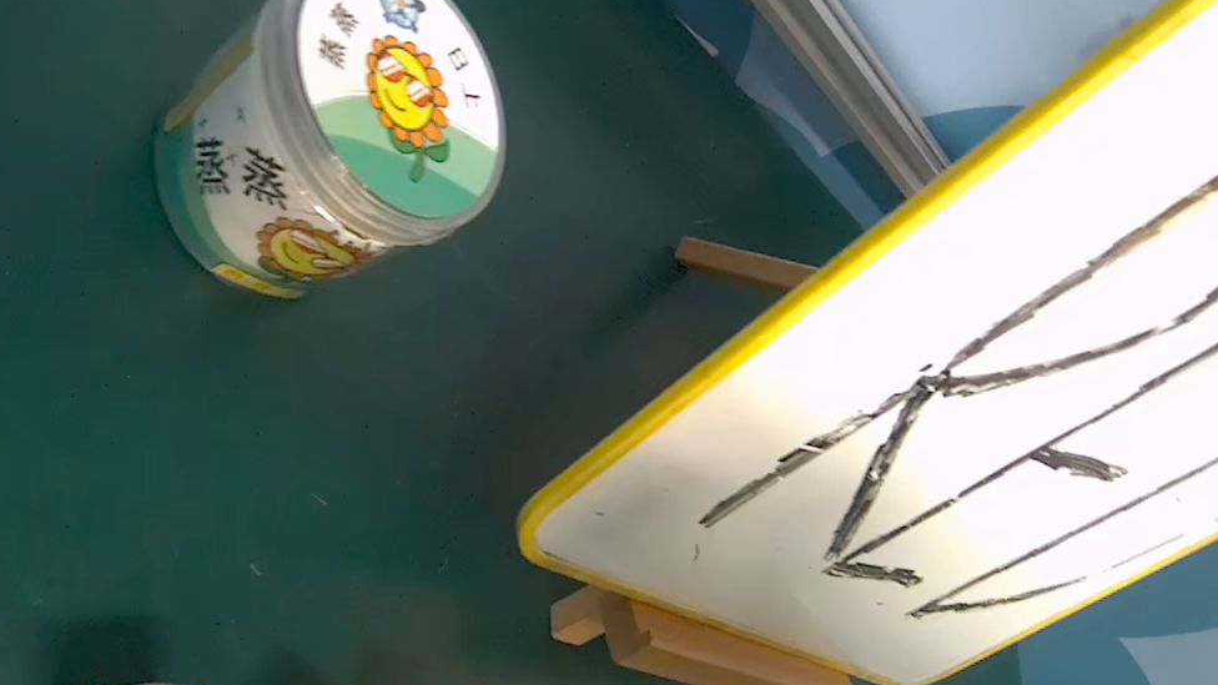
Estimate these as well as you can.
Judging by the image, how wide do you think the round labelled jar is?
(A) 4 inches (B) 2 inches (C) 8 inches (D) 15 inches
A
